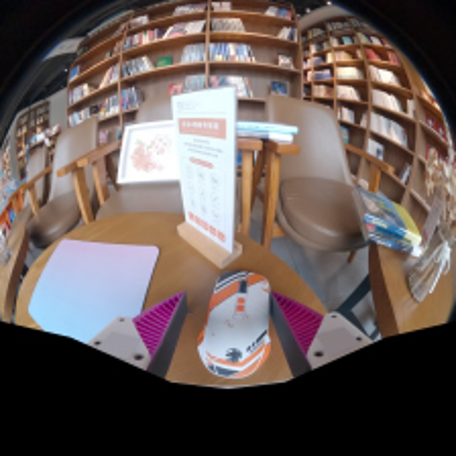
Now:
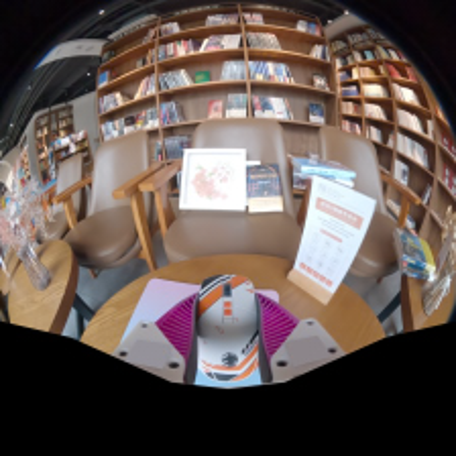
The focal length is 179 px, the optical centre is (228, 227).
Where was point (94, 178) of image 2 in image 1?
[54, 165]
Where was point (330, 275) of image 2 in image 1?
[218, 224]
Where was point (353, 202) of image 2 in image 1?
[209, 105]
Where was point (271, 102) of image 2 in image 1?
[230, 81]
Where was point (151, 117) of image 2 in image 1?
[113, 103]
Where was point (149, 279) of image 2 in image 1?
[60, 241]
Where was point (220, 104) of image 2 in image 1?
[180, 87]
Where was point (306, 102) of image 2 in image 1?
[269, 81]
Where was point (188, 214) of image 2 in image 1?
[126, 188]
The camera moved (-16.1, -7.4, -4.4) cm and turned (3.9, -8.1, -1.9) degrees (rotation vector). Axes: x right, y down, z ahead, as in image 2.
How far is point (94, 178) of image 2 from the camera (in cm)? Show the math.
Same point in image 1: (54, 165)
Lens distortion: too large to triangulate
Estimated depth ≈ 83.9 cm
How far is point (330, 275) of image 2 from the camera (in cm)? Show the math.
Same point in image 1: (218, 224)
Lens distortion: too large to triangulate
Estimated depth ≈ 26.8 cm
